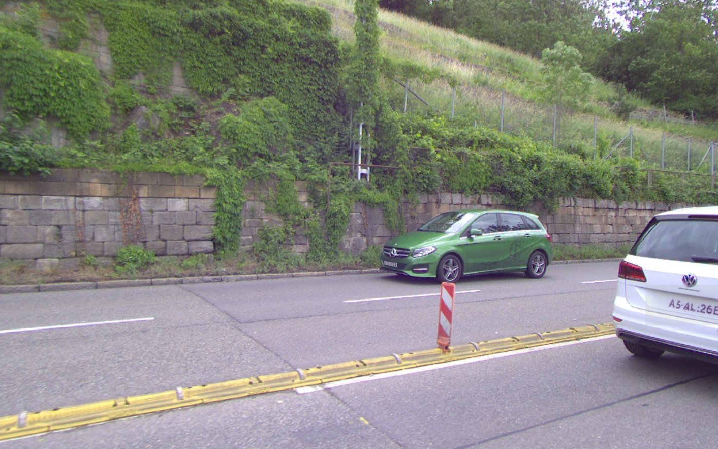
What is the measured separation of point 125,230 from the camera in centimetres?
991

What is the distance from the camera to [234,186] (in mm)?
11485

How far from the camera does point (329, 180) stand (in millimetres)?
13009

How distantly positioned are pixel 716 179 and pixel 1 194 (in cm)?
2632

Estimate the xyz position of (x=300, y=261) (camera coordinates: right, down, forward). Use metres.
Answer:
(-1.36, 0.81, 11.62)

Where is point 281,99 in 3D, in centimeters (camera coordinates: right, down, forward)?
(-217, -333, 1374)

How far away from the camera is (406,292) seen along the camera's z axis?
29.5 feet

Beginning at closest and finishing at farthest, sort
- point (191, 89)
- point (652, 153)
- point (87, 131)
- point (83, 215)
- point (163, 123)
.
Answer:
point (83, 215) < point (87, 131) < point (163, 123) < point (191, 89) < point (652, 153)

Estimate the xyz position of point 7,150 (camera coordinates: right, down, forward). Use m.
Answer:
(-6.36, -1.29, 8.79)

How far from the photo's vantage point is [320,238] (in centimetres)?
1223

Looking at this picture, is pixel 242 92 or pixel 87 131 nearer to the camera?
pixel 87 131

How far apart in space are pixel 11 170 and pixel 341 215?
22.7 ft

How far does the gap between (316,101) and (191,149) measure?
4500 mm

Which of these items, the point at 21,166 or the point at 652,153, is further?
the point at 652,153

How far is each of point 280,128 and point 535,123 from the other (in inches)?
561

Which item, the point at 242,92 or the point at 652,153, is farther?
the point at 652,153

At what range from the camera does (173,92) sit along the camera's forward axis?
40.3ft

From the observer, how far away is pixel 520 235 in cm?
1163

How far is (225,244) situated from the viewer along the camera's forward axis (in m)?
11.3

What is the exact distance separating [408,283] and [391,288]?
89 centimetres

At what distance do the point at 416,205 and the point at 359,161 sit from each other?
6.41 ft

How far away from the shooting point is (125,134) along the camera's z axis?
34.9 ft

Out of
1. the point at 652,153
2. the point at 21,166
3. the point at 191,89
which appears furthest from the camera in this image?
the point at 652,153
